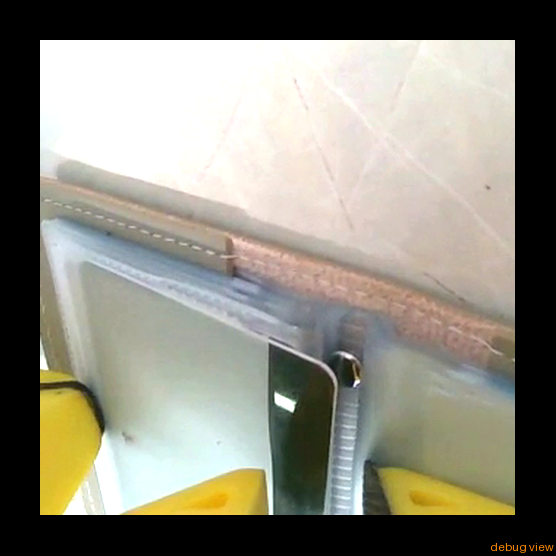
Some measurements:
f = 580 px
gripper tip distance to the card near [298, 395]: 17 mm.
